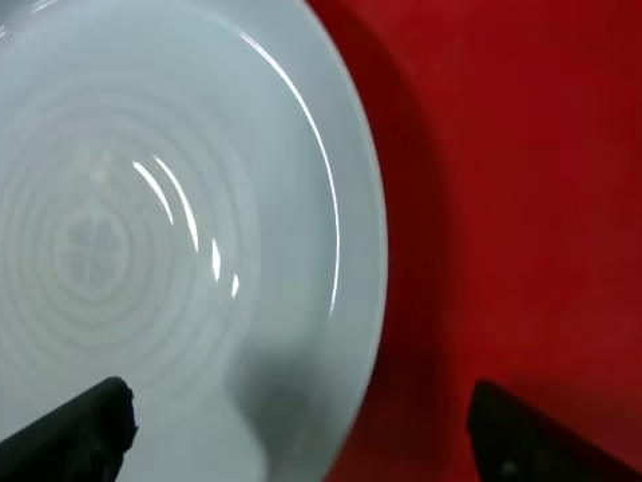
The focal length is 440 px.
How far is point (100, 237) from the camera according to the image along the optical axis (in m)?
0.133

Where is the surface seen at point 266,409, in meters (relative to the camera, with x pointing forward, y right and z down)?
(0.114, -0.015, 0.044)

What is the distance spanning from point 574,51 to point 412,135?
40 mm

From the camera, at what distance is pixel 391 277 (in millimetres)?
111

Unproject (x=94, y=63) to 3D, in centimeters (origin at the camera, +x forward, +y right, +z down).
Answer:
(13.2, -7.1, -5.6)

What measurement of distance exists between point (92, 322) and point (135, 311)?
0.057ft

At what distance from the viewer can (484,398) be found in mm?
89

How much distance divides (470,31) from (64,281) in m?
0.140

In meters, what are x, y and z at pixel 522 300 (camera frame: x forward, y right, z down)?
(0.104, 0.047, 0.014)

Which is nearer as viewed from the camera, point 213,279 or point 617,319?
point 617,319

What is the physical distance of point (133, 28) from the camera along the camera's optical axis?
12.6cm

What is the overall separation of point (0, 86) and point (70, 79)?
27 mm

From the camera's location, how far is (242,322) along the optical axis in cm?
11.9

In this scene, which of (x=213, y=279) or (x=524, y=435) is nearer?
(x=524, y=435)

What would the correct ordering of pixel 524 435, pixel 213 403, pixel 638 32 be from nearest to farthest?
pixel 524 435, pixel 638 32, pixel 213 403

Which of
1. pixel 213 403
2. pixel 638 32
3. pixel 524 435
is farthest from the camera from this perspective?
pixel 213 403

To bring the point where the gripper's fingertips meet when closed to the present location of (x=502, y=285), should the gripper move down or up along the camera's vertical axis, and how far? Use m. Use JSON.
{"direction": "up", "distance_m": 0.024}

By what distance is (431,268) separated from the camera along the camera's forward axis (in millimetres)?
109

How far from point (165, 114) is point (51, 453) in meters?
0.093

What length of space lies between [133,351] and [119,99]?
7.7cm

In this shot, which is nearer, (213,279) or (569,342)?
(569,342)

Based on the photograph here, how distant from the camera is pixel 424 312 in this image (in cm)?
10.9

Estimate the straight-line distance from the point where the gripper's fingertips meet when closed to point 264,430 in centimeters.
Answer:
2.7

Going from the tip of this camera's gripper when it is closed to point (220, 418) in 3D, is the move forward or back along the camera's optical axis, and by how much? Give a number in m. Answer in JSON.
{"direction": "forward", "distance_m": 0.026}

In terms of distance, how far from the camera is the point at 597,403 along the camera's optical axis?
99 millimetres

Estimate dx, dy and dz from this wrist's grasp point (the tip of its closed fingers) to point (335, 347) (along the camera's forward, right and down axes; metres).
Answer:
(0.011, 0.008, -0.009)

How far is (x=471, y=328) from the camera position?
0.106 metres
